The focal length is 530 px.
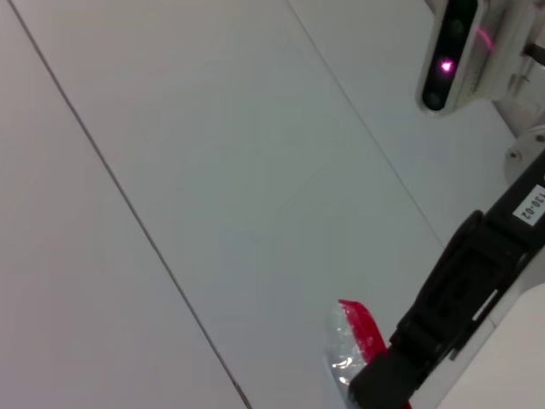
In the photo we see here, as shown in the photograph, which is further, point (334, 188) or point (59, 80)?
point (334, 188)

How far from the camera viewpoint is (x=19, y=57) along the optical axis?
0.47 meters

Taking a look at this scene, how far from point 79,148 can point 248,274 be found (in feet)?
0.64

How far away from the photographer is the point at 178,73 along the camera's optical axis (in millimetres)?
553

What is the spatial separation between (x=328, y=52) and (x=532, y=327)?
42.9cm

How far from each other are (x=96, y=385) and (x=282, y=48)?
43.0cm

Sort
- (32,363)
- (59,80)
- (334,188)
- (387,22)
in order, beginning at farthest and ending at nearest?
(387,22) > (334,188) > (59,80) > (32,363)

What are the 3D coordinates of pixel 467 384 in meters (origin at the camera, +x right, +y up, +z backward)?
(0.232, -0.213, -0.640)

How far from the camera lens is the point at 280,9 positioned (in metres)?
0.67

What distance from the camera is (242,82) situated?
0.60m

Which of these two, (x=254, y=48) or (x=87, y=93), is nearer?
(x=87, y=93)

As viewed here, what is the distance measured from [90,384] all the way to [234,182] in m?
0.23

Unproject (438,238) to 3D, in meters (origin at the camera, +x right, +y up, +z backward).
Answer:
(0.211, -0.044, -0.683)

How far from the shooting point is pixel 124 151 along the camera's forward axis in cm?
49.0

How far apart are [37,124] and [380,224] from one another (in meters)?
0.39

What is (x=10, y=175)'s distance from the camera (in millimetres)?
427

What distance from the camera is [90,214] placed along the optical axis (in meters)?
0.45

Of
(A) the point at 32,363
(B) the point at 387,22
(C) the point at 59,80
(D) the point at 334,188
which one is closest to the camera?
(A) the point at 32,363

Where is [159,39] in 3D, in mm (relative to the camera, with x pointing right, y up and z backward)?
(-116, 170, -554)

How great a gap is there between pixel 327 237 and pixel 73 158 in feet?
0.90

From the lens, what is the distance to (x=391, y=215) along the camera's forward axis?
652 millimetres

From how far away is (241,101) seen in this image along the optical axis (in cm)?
58.6

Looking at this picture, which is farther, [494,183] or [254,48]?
[494,183]
